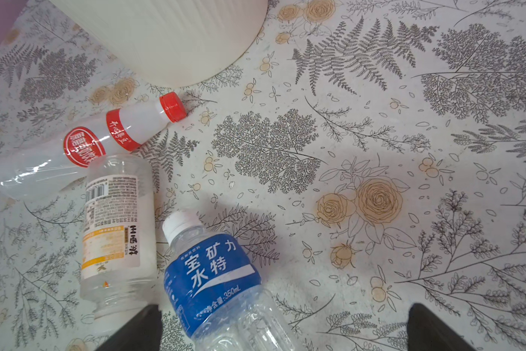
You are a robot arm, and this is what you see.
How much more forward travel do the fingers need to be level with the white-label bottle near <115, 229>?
About 116 millimetres
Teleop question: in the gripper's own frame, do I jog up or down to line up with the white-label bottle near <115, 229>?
Down
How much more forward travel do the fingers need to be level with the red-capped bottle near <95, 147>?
About 199 millimetres
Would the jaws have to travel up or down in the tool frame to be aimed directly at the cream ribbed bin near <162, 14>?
Up
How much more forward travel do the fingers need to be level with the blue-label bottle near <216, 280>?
About 66 millimetres
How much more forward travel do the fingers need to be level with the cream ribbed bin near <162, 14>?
About 218 millimetres
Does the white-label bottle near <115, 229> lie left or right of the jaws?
Left
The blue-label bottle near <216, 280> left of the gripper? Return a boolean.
True
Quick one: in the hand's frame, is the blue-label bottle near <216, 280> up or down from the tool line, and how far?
54 millimetres down
